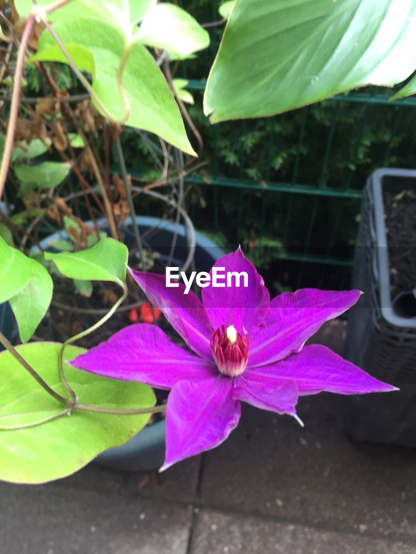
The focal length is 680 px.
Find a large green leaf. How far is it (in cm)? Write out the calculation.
Position in the image: (104, 72)
Opposite edges: (56, 22), (193, 152)
Size in the image = sqrt((193 - 56)**2 + (152 - 22)**2) = 189 px
Real size ~ 7.5 cm
Distance from the camera = focal length * real size / size in the image = 680 * 7.5 / 189 = 27.0 cm
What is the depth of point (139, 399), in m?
0.30
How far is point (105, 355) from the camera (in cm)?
28.3
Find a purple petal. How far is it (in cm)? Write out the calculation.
Position in the image: (320, 373)
Opposite edges: (245, 370), (395, 389)
Size in the image = sqrt((395 - 245)**2 + (389 - 370)**2) = 151 px
Real size ~ 6.3 cm
Distance from the camera = focal length * real size / size in the image = 680 * 6.3 / 151 = 28.4 cm
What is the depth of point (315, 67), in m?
0.28
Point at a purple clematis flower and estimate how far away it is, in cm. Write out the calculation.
Position in the image: (229, 354)
Opposite edges: (74, 365), (394, 388)
Size in the image = sqrt((394 - 74)**2 + (388 - 365)**2) = 321 px
Real size ~ 13.8 cm
Distance from the camera = focal length * real size / size in the image = 680 * 13.8 / 321 = 29.2 cm
